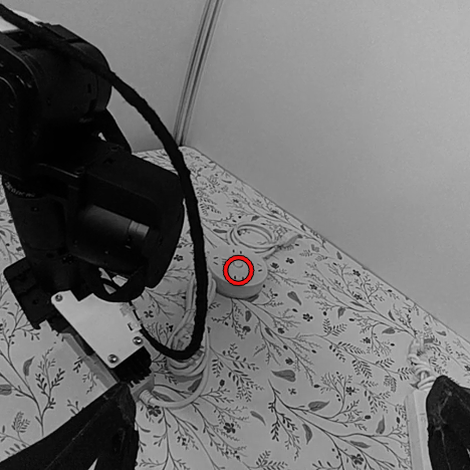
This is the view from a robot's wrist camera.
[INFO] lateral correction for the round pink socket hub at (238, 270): left by 59 mm
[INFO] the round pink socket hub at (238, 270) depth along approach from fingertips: 398 mm
